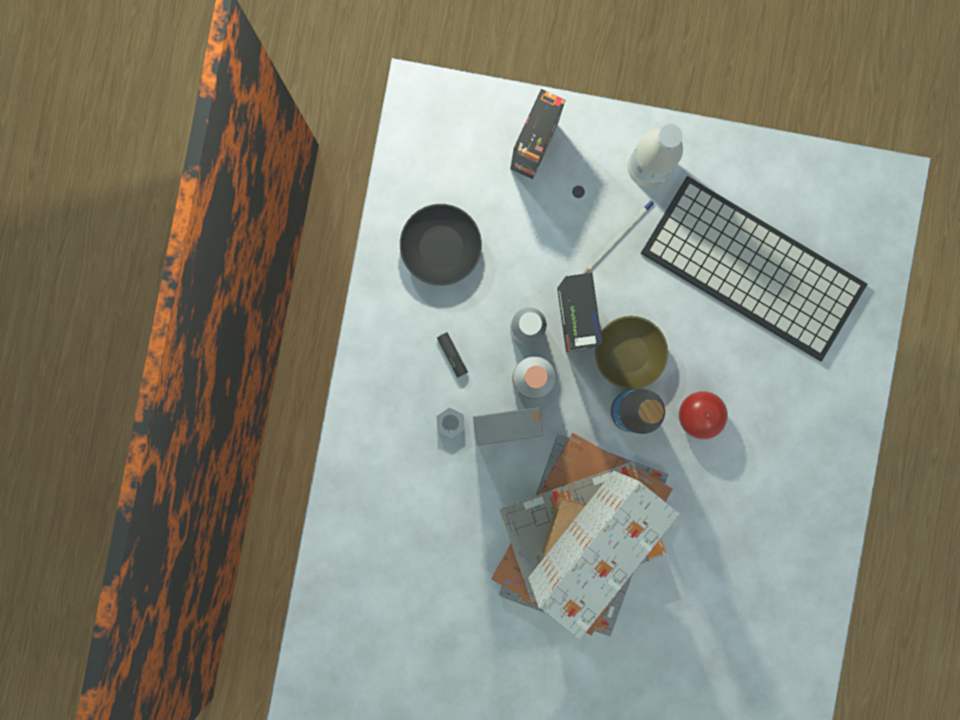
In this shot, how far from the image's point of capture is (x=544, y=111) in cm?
187.8

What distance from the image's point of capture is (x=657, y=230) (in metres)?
2.027

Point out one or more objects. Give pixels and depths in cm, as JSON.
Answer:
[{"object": "box", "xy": [508, 426], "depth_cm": 184.7}]

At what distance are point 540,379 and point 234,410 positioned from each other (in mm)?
822

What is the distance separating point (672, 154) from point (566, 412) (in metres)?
0.402

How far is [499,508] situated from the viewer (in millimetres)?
1995

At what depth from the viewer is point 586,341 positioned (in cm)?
185.0

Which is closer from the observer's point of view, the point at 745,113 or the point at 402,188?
the point at 402,188

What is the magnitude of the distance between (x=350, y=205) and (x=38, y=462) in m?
0.840

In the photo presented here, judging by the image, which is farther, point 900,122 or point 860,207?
point 900,122

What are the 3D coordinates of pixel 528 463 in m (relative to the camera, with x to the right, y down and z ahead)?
(0.069, 0.148, 2.028)

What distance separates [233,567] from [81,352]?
0.553 m

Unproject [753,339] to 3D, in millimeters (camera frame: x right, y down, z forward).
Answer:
(392, -29, 2037)

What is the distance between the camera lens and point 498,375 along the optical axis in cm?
203.2

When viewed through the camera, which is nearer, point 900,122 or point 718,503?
point 718,503

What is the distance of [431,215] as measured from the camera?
2023mm

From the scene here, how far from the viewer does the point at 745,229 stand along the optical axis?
2025 millimetres

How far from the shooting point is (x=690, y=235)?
202.4 centimetres
